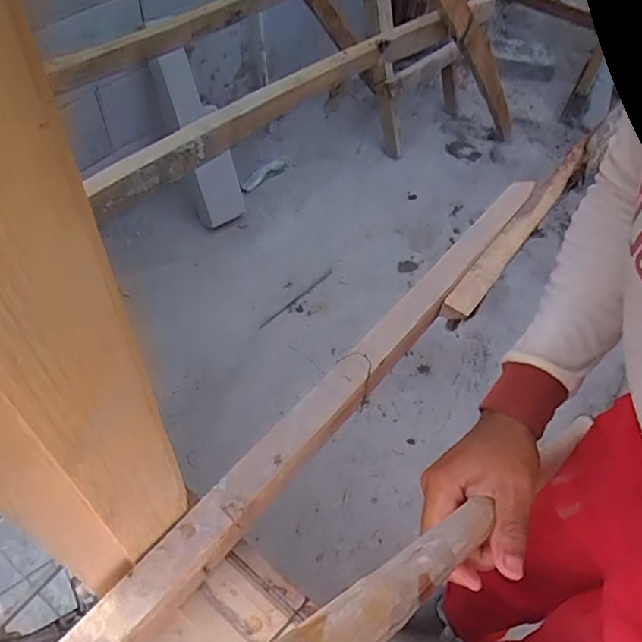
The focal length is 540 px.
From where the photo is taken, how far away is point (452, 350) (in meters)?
1.508

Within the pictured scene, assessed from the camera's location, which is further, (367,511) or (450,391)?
(450,391)

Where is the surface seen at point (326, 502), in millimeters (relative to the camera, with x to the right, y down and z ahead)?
(13, 421, 1259)

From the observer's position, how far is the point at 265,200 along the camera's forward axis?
1801 millimetres

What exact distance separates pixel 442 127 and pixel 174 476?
1.976 meters

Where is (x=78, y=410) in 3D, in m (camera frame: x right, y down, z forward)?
(-0.125, 0.046, 0.280)

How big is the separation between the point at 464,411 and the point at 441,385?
0.090 m

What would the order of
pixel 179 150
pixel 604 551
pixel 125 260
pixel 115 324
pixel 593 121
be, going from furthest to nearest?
pixel 593 121 > pixel 125 260 > pixel 179 150 > pixel 604 551 > pixel 115 324

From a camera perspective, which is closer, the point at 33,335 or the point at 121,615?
the point at 33,335

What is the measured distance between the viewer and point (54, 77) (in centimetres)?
95.9

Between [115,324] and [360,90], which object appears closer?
[115,324]

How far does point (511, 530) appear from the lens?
372 mm

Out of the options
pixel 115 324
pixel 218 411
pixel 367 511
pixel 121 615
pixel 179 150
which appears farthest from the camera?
pixel 218 411

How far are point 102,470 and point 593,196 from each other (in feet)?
1.464

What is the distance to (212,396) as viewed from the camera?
1416mm

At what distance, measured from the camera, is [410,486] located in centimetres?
130.6

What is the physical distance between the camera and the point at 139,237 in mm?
1620

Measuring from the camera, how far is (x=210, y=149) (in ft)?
2.861

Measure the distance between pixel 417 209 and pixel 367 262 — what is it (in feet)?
1.016

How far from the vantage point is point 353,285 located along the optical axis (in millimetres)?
1653

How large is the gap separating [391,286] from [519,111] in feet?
3.726

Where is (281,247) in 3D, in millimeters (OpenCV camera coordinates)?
(-122, -231, 1697)

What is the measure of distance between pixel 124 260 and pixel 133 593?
131.1 centimetres
